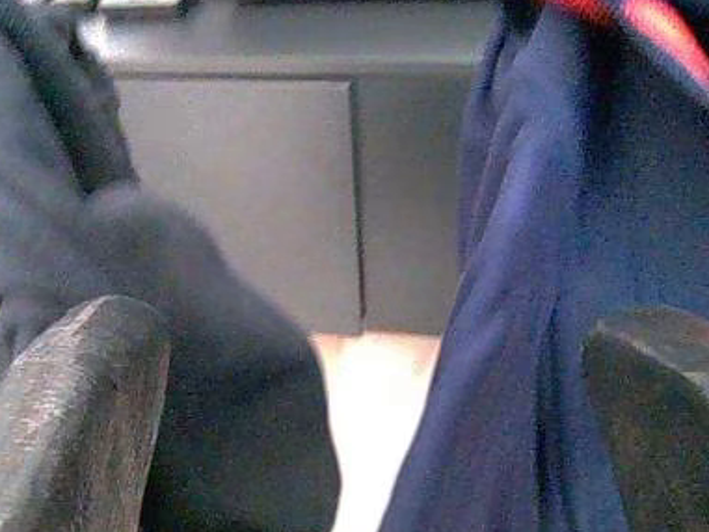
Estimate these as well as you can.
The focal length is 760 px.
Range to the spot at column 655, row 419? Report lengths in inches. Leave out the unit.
3.2

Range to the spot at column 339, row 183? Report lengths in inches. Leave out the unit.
29.2

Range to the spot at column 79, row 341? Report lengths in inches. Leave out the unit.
3.1

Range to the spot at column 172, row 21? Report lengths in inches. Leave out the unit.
31.7

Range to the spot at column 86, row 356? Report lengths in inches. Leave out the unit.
3.0

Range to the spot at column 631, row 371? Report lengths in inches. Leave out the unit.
3.4

